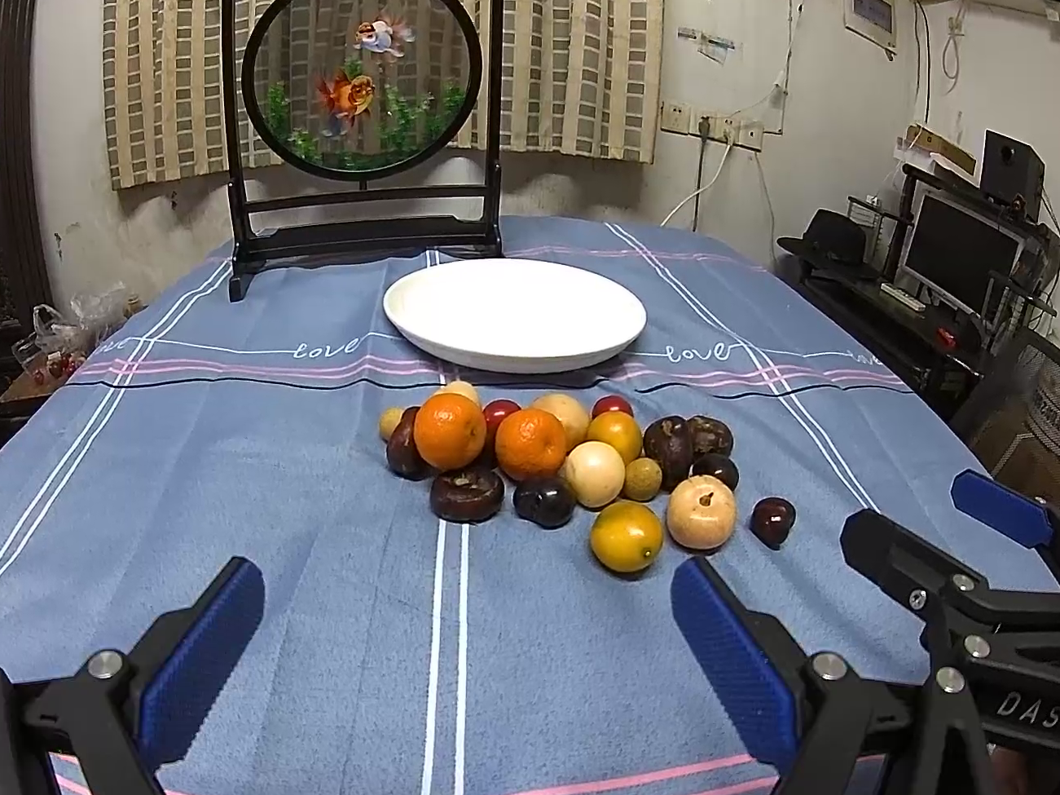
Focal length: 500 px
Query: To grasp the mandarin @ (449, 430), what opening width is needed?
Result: Approximately 4.2 centimeters.
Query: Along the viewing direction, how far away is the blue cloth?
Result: 20.9 centimeters from the camera.
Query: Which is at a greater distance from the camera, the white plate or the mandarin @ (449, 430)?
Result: Farther: the white plate
